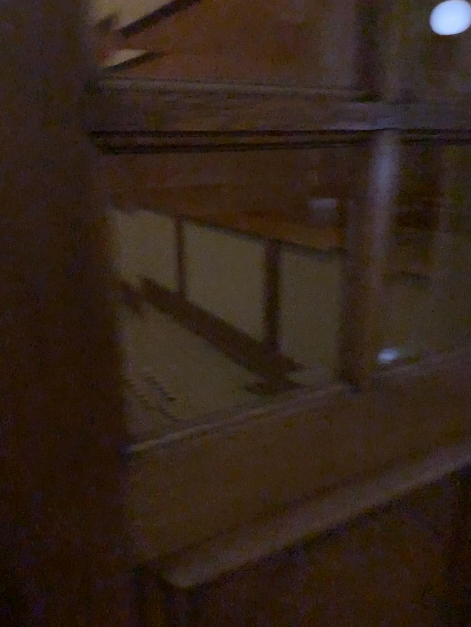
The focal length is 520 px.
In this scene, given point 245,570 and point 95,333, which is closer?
point 95,333

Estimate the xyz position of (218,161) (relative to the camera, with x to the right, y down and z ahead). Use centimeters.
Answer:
(-10, -85, 306)

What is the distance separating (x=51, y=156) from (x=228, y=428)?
37 cm

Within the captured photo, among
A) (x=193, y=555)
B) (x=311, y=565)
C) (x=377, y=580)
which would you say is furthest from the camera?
(x=377, y=580)

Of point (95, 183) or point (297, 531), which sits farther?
point (297, 531)

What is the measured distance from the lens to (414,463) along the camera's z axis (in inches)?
30.7

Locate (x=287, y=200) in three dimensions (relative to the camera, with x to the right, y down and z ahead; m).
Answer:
(0.26, -0.52, 2.55)

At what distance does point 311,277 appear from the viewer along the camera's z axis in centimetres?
253

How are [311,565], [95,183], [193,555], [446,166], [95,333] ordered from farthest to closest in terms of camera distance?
[311,565]
[193,555]
[446,166]
[95,333]
[95,183]

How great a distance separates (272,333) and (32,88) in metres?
2.54

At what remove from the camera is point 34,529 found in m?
0.53

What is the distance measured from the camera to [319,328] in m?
2.55

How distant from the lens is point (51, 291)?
18.5 inches

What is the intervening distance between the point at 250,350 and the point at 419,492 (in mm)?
2285

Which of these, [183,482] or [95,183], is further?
[183,482]

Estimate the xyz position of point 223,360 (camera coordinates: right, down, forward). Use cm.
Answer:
(-7, 35, 342)

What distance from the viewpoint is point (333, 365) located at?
0.76m

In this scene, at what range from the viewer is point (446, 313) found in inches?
25.8

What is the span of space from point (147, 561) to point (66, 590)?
0.10m

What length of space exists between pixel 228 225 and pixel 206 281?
0.53 m

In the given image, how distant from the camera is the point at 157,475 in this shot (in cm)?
61

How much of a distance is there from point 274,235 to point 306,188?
0.38 metres

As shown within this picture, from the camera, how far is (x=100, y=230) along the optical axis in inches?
18.0
